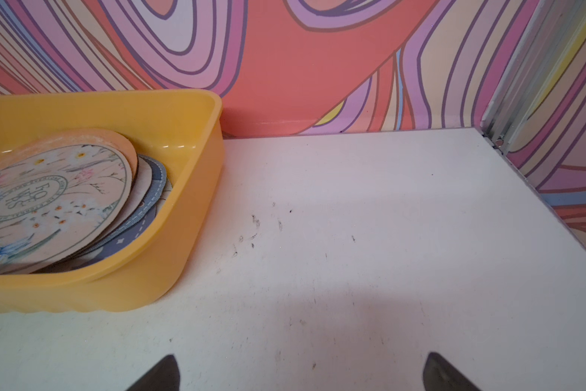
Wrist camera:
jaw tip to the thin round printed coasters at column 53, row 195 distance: 31.5 centimetres
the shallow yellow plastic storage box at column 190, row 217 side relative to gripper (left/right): left
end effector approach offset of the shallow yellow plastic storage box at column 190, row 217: 13.2 centimetres
